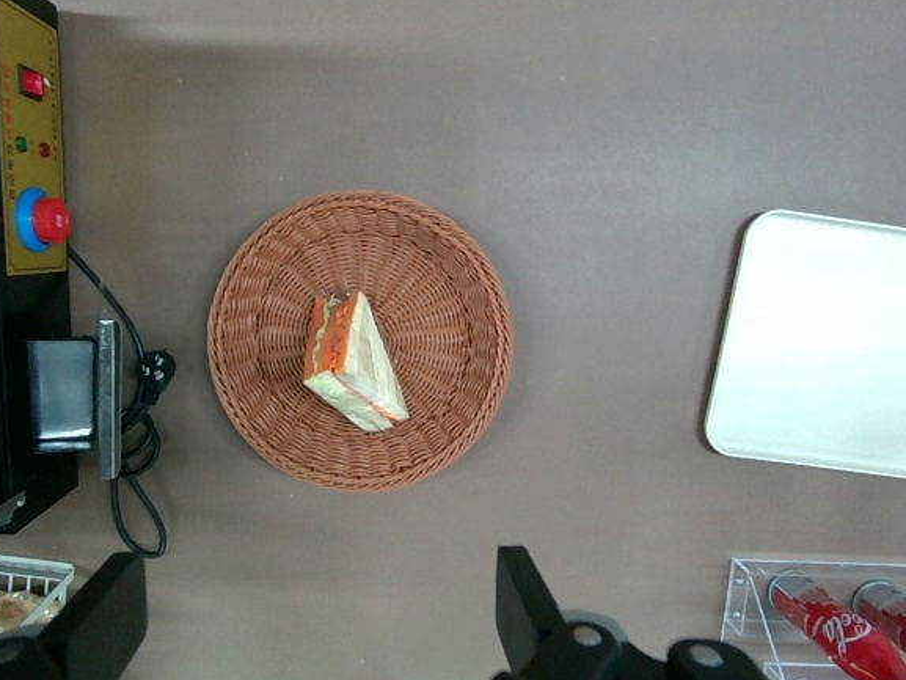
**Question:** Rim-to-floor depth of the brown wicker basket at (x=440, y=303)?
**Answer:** 3.6 cm.

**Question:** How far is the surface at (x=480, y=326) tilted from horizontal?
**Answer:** 50°.

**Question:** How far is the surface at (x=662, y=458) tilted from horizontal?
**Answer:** 0°.

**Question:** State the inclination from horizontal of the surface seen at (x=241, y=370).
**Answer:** 44°.

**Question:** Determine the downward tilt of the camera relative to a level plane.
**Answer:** 80°.

